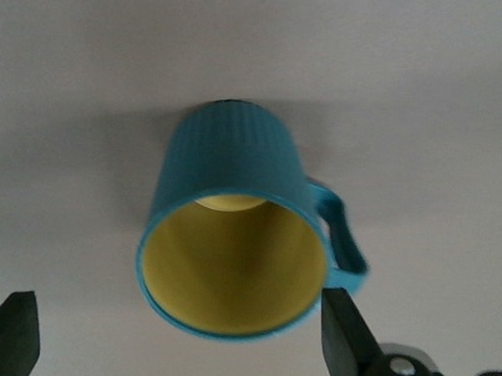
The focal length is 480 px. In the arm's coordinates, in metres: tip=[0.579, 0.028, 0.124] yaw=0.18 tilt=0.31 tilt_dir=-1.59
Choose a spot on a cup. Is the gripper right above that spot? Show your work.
Cup: pixel (234, 219)
Going straight down, the gripper lands at: (204, 136)
Offset right in the image: about 0.018 m
Offset up in the image: about -0.051 m
Image right, in the arm's axes = (cos(yaw), sin(yaw)) = (cos(0.18), sin(0.18)) = (0.984, 0.179)
Image up, in the arm's axes = (-sin(yaw), cos(yaw)) = (-0.179, 0.984)
Move = offset right * image right + offset up * image up = 0.018 * (0.984, 0.179) + (-0.051) * (-0.179, 0.984) = (0.027, -0.047) m
Target = tip + move = (0.579, 0.028) + (0.027, -0.047) = (0.606, -0.019) m
Length of the move = sqrt(0.027^2 + (-0.047)^2) = 0.054 m
Lined up (within 0.02 m)? 0.054 >= 0.02, so no
